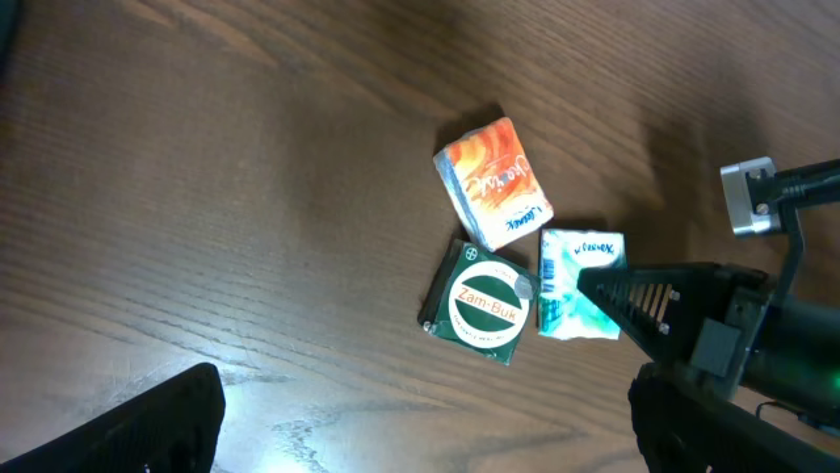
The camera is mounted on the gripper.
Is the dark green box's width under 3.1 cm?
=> nope
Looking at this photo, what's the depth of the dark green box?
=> approximately 27.3 cm
